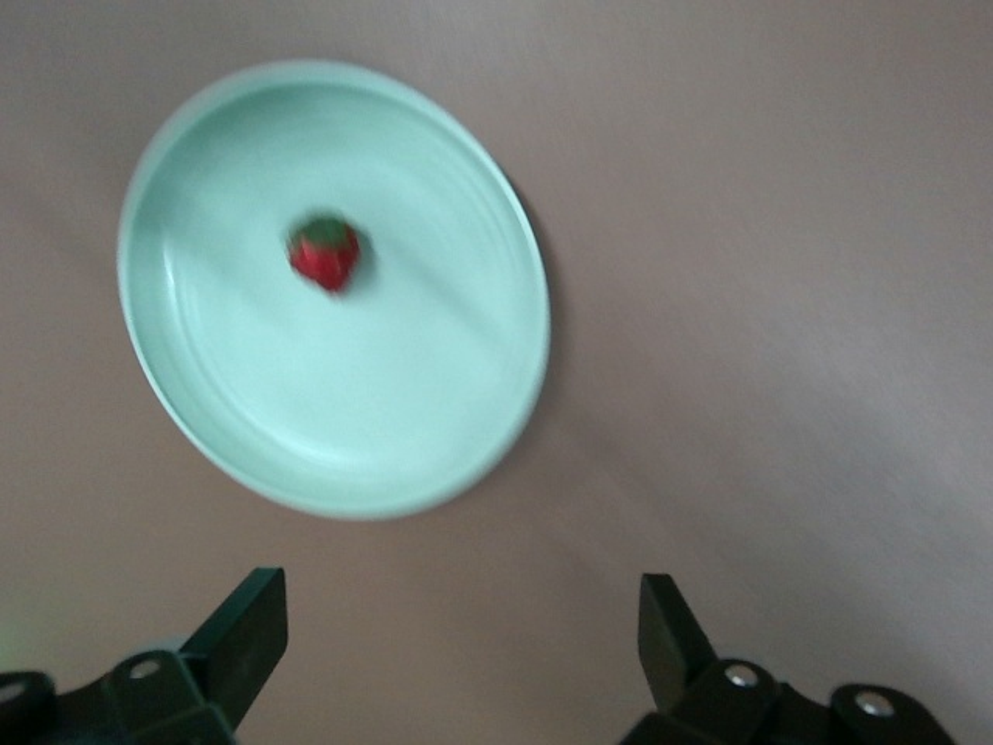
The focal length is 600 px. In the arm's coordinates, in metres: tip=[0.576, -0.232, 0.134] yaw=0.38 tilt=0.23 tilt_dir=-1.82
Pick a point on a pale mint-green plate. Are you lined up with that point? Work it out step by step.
Pale mint-green plate: at (366, 402)
Where the gripper would land: (515, 441)
Error right in the picture: about -0.075 m
Error up in the picture: about 0.014 m
Picture right, in the arm's axes = (cos(yaw), sin(yaw)) = (cos(0.38), sin(0.38)) = (0.929, 0.371)
Picture up, in the arm's axes = (-sin(yaw), cos(yaw)) = (-0.371, 0.929)
Move = error right * picture right + error up * picture up = -0.075 * (0.929, 0.371) + 0.014 * (-0.371, 0.929) = (-0.075, -0.015) m
Target = tip + move = (0.576, -0.232) + (-0.075, -0.015) = (0.501, -0.247) m
Distance to move = sqrt((-0.075)^2 + (-0.015)^2) = 0.076 m
Lined up (within 0.02 m)? 0.076 >= 0.02, so no
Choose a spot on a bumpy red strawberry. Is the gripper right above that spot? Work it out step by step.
Bumpy red strawberry: at (326, 241)
Where the gripper would land: (515, 441)
Error right in the picture: about -0.080 m
Error up in the picture: about 0.093 m
Picture right, in the arm's axes = (cos(yaw), sin(yaw)) = (cos(0.38), sin(0.38)) = (0.929, 0.371)
Picture up, in the arm's axes = (-sin(yaw), cos(yaw)) = (-0.371, 0.929)
Move = error right * picture right + error up * picture up = -0.080 * (0.929, 0.371) + 0.093 * (-0.371, 0.929) = (-0.109, 0.057) m
Target = tip + move = (0.576, -0.232) + (-0.109, 0.057) = (0.467, -0.175) m
Distance to move = sqrt((-0.109)^2 + 0.057^2) = 0.123 m
Lined up (within 0.02 m)? 0.123 >= 0.02, so no
